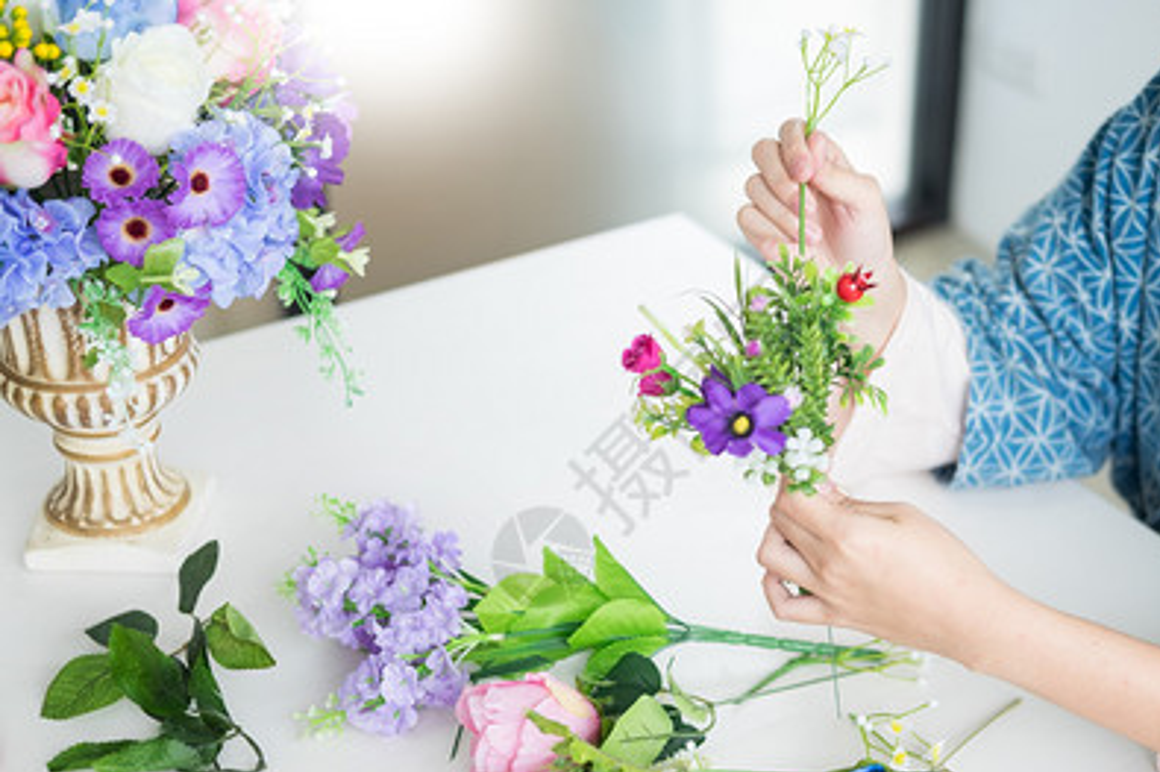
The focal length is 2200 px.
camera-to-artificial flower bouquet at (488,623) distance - 108.7cm.
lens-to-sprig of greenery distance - 107.6cm.
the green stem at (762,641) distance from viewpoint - 113.3cm.
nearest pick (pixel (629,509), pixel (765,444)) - Pixel (765,444).
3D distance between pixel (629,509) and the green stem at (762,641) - 14.7cm.
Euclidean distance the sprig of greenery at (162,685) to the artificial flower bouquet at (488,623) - 16.2cm.
